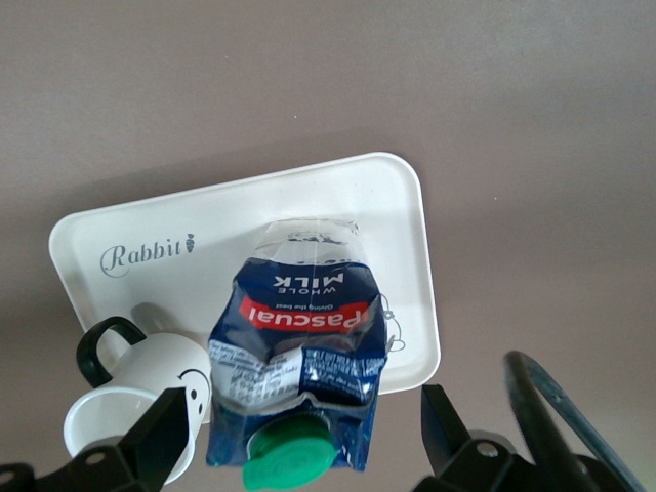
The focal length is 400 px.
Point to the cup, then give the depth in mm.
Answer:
(142, 394), 277 mm

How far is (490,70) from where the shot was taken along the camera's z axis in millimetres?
296

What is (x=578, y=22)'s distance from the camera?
28.6 centimetres

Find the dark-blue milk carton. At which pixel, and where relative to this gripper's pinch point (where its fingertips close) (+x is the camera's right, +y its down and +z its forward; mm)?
(301, 327), offset (-1, -27, -3)

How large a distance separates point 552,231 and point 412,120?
0.155 metres

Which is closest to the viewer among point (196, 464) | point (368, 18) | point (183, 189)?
point (368, 18)

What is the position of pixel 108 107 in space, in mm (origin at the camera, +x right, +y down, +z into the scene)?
(-170, -108, 301)

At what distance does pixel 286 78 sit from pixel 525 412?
0.890 ft

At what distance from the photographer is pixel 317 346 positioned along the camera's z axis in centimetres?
14.9

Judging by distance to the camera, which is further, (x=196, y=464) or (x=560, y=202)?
(x=196, y=464)

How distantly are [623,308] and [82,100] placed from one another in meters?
0.492

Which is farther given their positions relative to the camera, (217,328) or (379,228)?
(379,228)

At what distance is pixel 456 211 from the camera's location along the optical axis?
1.084ft

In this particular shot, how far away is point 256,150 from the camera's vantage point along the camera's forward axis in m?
0.313

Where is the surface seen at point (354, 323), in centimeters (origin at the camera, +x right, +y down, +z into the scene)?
(1.0, 3.2, 16.6)

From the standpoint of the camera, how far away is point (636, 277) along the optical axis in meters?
0.351

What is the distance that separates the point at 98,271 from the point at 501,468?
0.344 m

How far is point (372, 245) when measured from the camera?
334 mm

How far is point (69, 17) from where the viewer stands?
283mm
